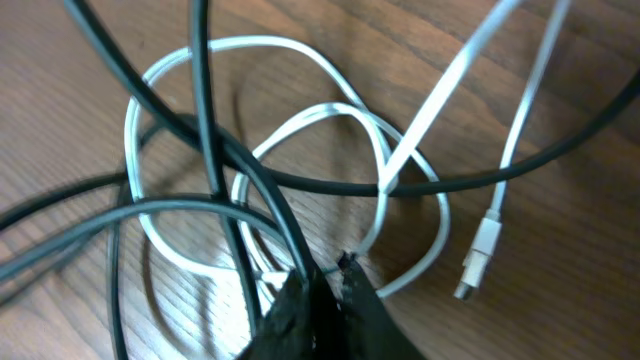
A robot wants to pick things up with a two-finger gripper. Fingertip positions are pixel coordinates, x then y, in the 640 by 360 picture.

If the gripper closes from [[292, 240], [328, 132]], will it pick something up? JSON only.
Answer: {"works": true}

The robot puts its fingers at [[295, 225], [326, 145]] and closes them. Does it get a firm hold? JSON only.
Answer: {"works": true}

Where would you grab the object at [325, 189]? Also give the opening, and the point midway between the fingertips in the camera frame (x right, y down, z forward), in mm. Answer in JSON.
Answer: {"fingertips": [[302, 238], [325, 135]], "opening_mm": 45, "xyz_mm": [-1, 4, 138]}

